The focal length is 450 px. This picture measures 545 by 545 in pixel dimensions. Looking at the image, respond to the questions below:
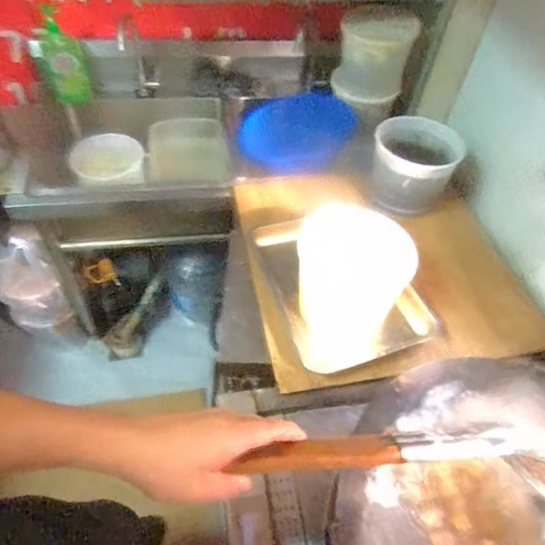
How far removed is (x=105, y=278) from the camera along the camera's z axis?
1612mm

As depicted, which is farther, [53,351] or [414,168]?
[53,351]

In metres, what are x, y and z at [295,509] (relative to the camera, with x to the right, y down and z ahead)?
(0.039, 0.405, 0.762)

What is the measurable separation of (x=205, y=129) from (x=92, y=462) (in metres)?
1.230

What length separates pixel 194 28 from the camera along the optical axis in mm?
1294

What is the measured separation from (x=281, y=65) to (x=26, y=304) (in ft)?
3.709

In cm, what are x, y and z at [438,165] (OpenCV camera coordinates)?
(37.2, -23.9, 100.2)

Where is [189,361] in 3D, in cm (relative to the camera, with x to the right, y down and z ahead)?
(-32.4, 34.7, 174.2)

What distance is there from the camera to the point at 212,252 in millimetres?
1560

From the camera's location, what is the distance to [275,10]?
1257 mm

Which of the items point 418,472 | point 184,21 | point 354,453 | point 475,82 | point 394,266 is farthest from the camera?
point 184,21

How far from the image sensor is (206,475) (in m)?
0.404

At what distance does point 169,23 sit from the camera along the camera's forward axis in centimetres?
126.3

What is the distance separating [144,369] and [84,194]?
81.2cm

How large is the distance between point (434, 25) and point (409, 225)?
0.523 metres

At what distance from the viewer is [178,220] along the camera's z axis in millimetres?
1271

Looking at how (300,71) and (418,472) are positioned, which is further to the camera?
(300,71)

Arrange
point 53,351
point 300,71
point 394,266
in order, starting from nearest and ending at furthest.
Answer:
point 394,266, point 300,71, point 53,351

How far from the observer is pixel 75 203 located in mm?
1169

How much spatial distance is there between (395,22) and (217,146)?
2.064 ft

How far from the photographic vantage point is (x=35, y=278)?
1407 millimetres

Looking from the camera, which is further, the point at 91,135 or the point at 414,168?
the point at 91,135

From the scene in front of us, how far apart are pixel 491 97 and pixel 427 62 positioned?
0.701 feet
